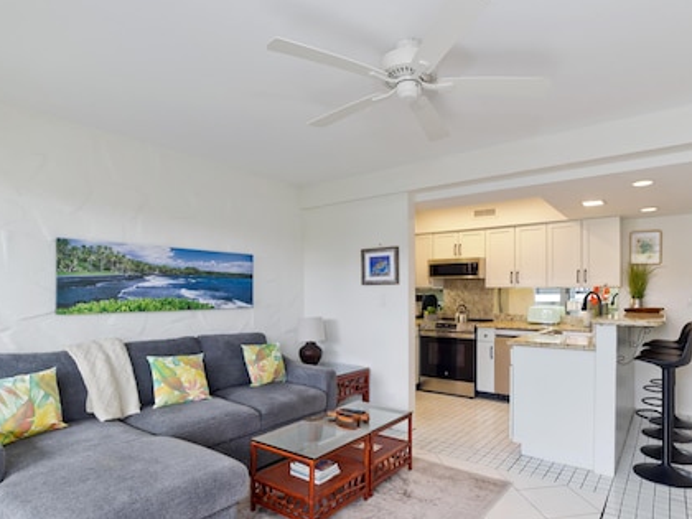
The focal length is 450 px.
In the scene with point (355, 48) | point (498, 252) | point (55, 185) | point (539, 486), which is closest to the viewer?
point (355, 48)

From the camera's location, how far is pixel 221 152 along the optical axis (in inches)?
155

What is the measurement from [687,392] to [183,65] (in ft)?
16.4

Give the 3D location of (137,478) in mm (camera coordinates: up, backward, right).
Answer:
(-932, -1952, -866)

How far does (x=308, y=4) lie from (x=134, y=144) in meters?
2.27

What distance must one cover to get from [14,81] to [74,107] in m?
0.35

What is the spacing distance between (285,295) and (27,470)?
2.83m

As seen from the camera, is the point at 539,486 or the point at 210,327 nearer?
the point at 539,486

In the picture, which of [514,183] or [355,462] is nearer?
[355,462]

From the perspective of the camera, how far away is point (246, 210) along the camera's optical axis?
175 inches

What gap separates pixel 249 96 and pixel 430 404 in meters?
3.60

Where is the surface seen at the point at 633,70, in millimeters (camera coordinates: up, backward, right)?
(987, -2267, 1510)

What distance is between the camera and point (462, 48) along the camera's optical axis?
2.19 metres

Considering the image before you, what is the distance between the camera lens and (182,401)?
322 centimetres

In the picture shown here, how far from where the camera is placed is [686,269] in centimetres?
415

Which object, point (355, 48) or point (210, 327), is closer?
point (355, 48)

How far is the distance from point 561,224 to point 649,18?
3208 millimetres

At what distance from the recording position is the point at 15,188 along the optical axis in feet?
10.4

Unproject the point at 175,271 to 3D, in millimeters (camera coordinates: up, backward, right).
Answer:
(-112, -3881, -1363)

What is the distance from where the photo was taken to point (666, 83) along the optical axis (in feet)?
7.79

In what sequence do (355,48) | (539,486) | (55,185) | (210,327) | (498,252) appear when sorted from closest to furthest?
(355,48) → (539,486) → (55,185) → (210,327) → (498,252)

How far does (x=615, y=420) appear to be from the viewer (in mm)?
2836

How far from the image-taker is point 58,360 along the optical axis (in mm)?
3039
